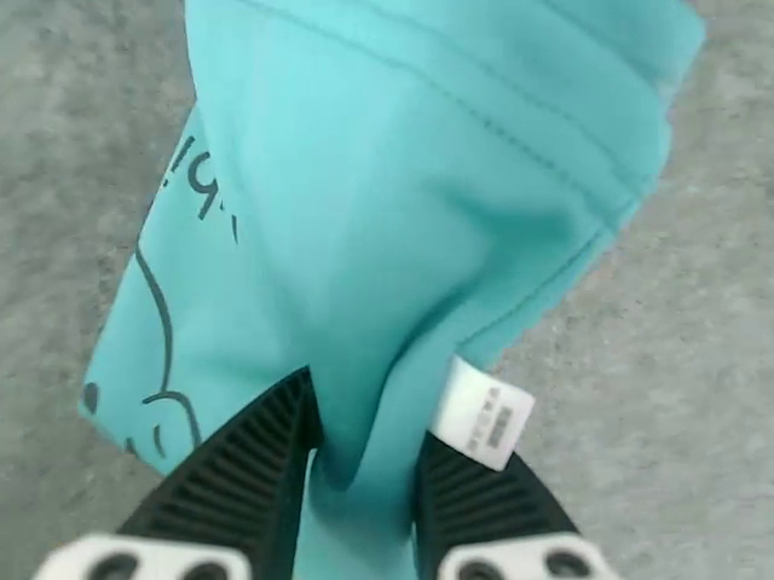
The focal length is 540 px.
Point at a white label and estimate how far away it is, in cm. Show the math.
Position in the image: (474, 417)
Endpoints: (441, 396), (519, 435)
Apparent size = √((519 − 441)² + (435 − 396)²) = 87 px
True size ≈ 1.5 cm
Depth = focal length × true size / apparent size = 540 × 1.5 / 87 = 9.3 cm
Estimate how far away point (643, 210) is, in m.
0.26
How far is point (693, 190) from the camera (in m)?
0.26
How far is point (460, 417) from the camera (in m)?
0.10
